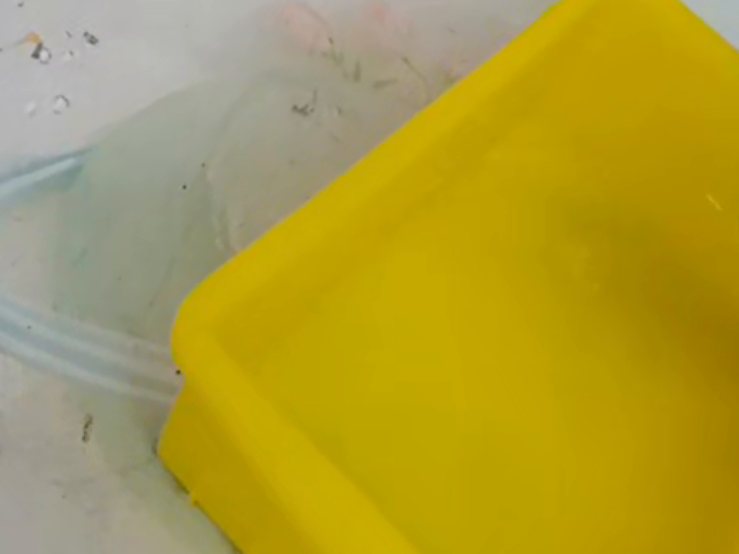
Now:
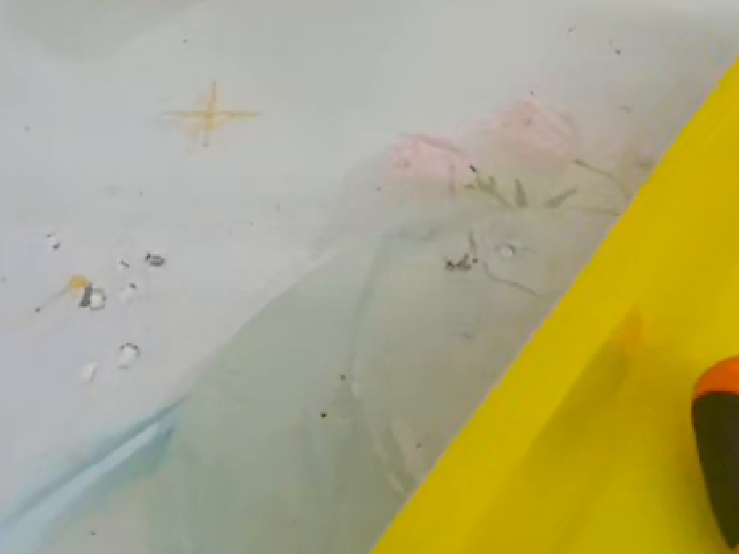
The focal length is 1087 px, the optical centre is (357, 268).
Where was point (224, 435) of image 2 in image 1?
[116, 179]
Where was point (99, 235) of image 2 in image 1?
[51, 3]
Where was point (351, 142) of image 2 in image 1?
out of view
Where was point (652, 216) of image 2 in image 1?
[414, 143]
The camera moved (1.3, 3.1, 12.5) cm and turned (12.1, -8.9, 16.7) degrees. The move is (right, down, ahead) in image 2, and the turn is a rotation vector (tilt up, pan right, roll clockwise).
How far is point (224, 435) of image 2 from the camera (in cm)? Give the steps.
Same point in image 1: (116, 179)
Lens distortion: small, but non-square pixels can throw off triangulation
Depth by eye ≈ 25.1 cm
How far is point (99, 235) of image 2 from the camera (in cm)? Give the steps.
Same point in image 1: (51, 3)
Lens distortion: small, but non-square pixels can throw off triangulation
Depth by eye ≈ 29.8 cm
